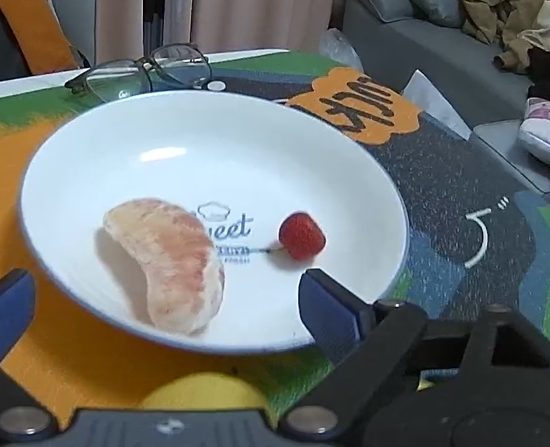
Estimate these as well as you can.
[request] How far does pixel (283, 130) lie from the point of view of this shot? Roughly is fine. Use a full sentence.
[reply] Seen from the camera, pixel (283, 130) lies at a depth of 32 cm.
[request] How far into the scene is pixel (10, 137), counting from the camera? Roughly is fine. Use a full sentence.
[reply] Pixel (10, 137) has a depth from the camera of 31 cm.
[request] Which one is closer to the lens, pixel (392, 12) or pixel (184, 291), in this image? Use a full sentence.
[reply] Between pixel (392, 12) and pixel (184, 291), the one closer to the camera is pixel (184, 291).
